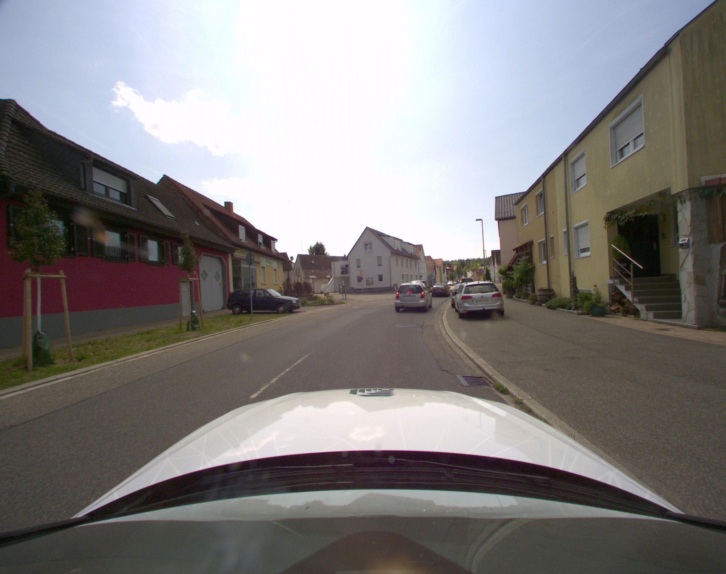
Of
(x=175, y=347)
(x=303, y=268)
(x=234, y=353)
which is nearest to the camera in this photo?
(x=234, y=353)

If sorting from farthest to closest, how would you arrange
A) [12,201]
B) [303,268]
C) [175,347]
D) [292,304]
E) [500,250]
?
[303,268] → [500,250] → [292,304] → [12,201] → [175,347]

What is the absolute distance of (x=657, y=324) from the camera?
715cm

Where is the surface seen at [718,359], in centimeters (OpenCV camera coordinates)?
(542, 113, 421)

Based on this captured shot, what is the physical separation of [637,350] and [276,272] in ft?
98.9

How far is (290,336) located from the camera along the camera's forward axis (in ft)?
27.0

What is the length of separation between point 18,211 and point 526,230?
23.0 metres

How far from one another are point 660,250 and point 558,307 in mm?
3610

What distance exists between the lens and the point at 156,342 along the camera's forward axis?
784 cm

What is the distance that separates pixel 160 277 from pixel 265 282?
13.6 meters

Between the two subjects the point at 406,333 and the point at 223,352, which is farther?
the point at 406,333

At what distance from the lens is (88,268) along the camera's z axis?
9867 millimetres

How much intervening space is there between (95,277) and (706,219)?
18.3 m

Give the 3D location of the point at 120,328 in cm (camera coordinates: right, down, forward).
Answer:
(-981, 168, 1073)

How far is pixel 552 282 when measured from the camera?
1419 cm

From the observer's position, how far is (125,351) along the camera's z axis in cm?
664

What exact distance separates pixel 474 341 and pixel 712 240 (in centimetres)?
568

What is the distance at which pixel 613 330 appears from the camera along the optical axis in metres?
6.76

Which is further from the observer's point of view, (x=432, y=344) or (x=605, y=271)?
(x=605, y=271)

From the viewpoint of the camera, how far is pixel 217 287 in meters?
19.0

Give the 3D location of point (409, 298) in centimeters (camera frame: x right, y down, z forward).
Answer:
(217, 69, 1437)

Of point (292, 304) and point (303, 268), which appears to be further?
point (303, 268)

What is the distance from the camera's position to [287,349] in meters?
6.55
